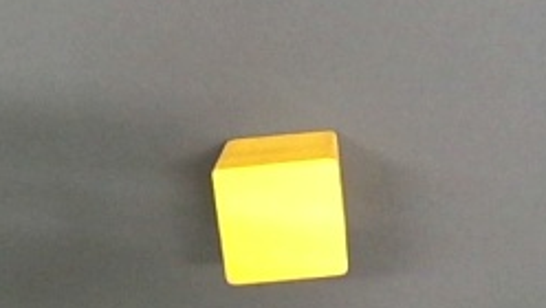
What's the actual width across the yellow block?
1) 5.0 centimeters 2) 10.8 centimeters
1) 5.0 centimeters
